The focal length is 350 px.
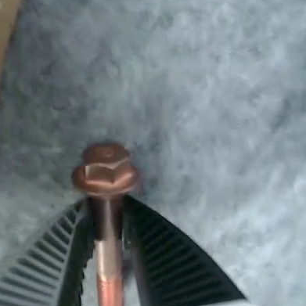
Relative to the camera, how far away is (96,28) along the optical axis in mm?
97

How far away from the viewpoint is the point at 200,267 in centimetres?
9.3

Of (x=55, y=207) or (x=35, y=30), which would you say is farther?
(x=55, y=207)

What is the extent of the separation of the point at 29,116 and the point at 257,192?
7.8 cm

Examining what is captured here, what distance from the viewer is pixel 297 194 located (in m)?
0.12

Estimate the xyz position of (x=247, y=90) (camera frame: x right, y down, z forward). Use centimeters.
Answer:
(2.8, -1.8, 10.6)

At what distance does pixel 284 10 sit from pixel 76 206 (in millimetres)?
83

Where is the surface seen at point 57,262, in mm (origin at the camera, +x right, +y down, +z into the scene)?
(-26, 30, 94)

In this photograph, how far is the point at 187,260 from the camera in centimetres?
9.6

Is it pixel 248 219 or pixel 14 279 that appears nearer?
pixel 14 279

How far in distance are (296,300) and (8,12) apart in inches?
5.64

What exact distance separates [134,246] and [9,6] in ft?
0.24

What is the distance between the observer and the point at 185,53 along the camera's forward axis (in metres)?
0.10

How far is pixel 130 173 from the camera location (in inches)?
4.22

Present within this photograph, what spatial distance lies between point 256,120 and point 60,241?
6.9 cm

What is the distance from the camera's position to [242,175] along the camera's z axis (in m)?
0.12

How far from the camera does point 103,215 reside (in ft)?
0.37

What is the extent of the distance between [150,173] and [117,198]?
0.045 feet

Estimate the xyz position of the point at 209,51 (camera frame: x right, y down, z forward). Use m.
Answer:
(0.016, -0.028, 0.101)

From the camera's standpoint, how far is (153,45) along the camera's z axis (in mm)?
100
